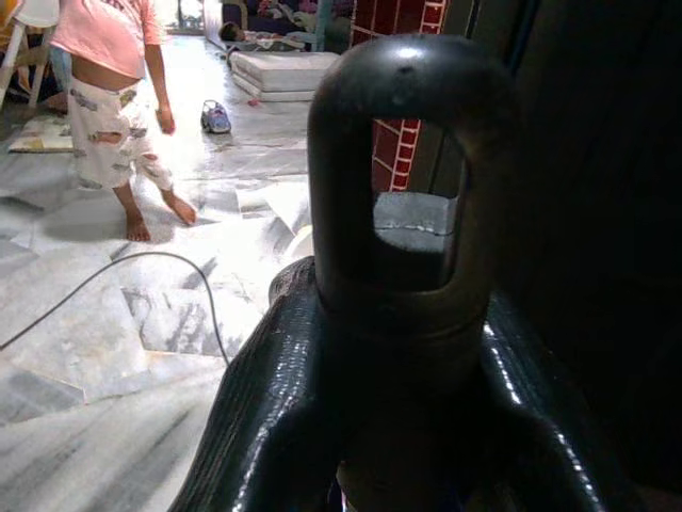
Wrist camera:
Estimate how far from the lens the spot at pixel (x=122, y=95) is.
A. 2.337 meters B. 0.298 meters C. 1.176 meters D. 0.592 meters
C. 1.176 meters
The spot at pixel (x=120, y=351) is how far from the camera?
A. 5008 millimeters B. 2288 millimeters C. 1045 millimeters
C. 1045 millimeters
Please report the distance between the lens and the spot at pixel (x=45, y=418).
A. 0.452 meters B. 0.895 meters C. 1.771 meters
B. 0.895 meters
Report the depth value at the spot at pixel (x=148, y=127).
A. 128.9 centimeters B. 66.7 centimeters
A. 128.9 centimeters
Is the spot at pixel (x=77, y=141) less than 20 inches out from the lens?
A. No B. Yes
A. No
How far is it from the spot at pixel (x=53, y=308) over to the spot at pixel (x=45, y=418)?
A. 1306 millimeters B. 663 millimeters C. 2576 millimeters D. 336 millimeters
D. 336 millimeters
